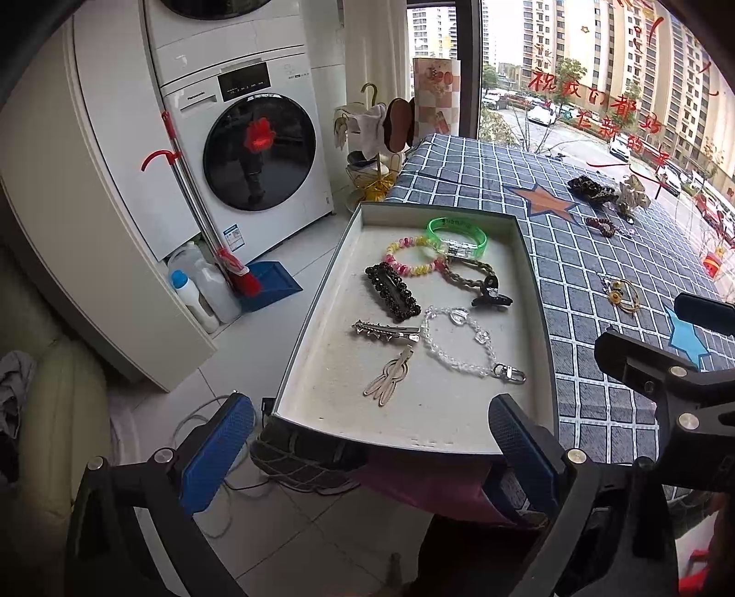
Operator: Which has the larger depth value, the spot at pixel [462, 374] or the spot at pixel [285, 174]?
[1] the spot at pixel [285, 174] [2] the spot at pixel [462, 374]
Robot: 1
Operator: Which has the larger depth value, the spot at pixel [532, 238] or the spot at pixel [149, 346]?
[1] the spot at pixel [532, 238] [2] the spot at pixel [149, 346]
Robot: 2
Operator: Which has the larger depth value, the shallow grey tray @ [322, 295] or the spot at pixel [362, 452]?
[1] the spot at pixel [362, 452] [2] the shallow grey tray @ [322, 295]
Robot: 2
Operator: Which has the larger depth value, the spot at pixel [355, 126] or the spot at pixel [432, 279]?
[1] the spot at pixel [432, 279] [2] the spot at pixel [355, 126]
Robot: 2
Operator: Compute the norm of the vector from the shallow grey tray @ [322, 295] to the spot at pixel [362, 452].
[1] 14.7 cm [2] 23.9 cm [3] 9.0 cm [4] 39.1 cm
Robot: 1
